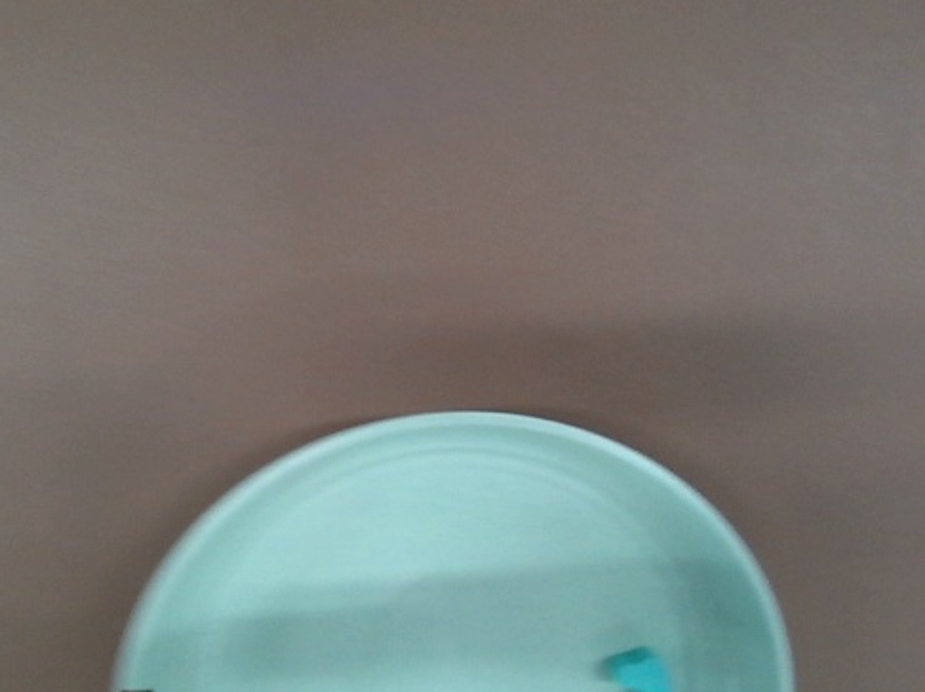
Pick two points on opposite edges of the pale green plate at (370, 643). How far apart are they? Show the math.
True size ≈ 19.2 cm
Edge pixels: (120, 655), (788, 655)
Apparent size = 788 − 120 = 668 px
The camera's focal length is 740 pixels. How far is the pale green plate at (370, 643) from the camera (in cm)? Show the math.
Distance from the camera = focal length × true size / apparent size = 740 × 19.2 / 668 = 21.3 cm
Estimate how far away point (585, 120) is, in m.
0.203
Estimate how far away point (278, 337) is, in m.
0.214
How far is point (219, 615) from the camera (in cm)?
22.2
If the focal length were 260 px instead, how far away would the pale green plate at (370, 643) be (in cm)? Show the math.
Distance from the camera = focal length × true size / apparent size = 260 × 19.2 / 668 = 7.5 cm
